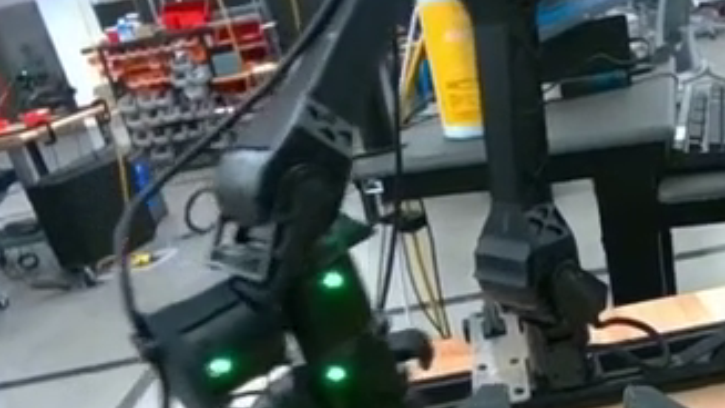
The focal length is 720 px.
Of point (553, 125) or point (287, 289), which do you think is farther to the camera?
point (553, 125)

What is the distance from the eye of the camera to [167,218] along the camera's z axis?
189.29 inches

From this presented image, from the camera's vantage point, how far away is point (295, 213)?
0.418 metres

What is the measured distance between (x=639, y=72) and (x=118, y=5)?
4480mm

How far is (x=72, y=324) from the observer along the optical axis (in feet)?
11.908

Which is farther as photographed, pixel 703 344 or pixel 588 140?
pixel 588 140

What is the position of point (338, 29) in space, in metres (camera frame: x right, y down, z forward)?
(-0.012, -0.103, 0.453)

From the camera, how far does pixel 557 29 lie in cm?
106.4

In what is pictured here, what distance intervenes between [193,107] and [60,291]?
151.8 cm

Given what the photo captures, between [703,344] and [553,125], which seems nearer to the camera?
[703,344]

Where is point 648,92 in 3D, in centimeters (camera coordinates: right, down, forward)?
(43.8, -17.5, 106.7)

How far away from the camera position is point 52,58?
16.925 ft

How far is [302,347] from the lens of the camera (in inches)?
17.94

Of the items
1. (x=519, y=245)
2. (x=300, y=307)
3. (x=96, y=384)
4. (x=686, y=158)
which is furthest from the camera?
(x=96, y=384)

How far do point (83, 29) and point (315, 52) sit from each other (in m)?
5.058

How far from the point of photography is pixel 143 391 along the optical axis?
108.75 inches

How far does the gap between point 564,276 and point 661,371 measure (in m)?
0.124

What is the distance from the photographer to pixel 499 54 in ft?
1.771

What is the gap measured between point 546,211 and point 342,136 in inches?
8.28

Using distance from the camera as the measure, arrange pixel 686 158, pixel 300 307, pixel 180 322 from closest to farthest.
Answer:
1. pixel 180 322
2. pixel 300 307
3. pixel 686 158

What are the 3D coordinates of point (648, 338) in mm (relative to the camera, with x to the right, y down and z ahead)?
(263, 122, 622)

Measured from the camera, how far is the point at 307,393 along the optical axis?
0.466 metres

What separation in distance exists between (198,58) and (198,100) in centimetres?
26.5
